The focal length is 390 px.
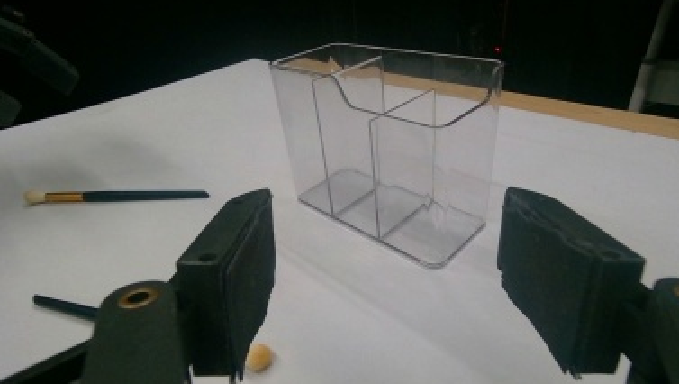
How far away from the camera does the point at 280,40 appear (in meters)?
1.401

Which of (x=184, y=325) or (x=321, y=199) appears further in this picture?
(x=321, y=199)

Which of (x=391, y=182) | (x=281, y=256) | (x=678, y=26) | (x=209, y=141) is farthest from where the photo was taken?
(x=678, y=26)

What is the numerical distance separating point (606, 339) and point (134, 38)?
120.2 cm

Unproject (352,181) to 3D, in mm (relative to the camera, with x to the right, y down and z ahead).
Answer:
(8, -6, 234)

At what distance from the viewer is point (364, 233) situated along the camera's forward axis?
0.251m

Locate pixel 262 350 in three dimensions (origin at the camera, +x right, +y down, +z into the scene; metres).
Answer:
(-0.035, 0.072, 0.179)

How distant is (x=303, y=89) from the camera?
0.228 m

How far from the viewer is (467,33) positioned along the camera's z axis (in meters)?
1.812

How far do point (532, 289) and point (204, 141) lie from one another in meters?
0.389

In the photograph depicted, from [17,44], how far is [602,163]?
47.3 centimetres

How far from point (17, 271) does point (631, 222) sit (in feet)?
1.283

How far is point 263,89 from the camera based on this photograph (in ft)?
1.837

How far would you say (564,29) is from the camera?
1529 millimetres

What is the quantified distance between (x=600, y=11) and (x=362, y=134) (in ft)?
5.569

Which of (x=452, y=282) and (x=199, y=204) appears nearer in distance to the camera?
(x=452, y=282)

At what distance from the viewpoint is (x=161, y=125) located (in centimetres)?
47.3

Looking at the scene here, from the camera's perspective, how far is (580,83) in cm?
157.1

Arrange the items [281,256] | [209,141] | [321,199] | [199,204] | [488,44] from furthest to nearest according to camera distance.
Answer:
[488,44] → [209,141] → [199,204] → [321,199] → [281,256]

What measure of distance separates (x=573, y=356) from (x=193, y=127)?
1.479 feet

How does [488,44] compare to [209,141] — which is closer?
[209,141]

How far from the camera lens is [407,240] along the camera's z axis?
0.733 feet

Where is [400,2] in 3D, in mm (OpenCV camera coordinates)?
(249, -766, 1569)
